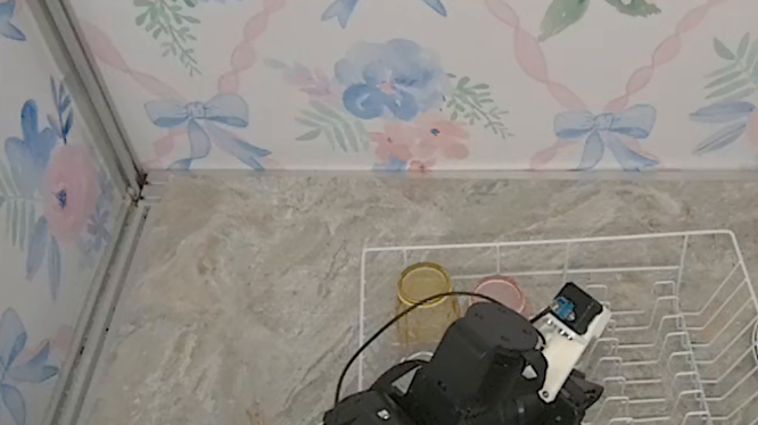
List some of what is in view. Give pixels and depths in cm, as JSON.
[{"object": "white wire dish rack", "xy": [699, 399], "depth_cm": 98.0}, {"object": "yellow translucent plastic cup", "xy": [422, 282], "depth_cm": 98.8}, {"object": "pink translucent plastic cup", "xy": [499, 288], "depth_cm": 96.8}]
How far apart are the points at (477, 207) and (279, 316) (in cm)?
31.4
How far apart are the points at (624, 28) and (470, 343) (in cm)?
64.1
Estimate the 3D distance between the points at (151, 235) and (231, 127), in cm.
18.6
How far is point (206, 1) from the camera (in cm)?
104.9
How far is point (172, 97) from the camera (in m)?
1.162
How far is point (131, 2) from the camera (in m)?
1.044
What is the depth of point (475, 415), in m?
0.635
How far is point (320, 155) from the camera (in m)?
1.236
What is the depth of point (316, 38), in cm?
109.0
